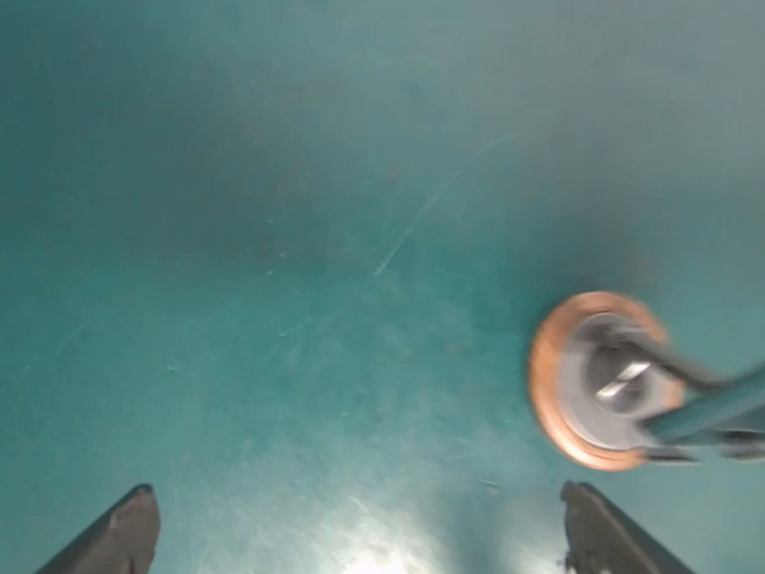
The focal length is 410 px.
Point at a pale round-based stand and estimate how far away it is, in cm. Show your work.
Position in the image: (595, 389)
Endpoints: (558, 448), (646, 308)
Apparent span = sqrt((646 - 558)**2 + (448 - 308)**2) = 165 px
Physical span ~ 9.6 cm
Distance = focal length * physical span / apparent span = 410 * 9.6 / 165 = 23.9 cm
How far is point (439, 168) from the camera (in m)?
0.239
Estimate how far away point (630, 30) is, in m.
0.277
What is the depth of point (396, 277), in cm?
22.7
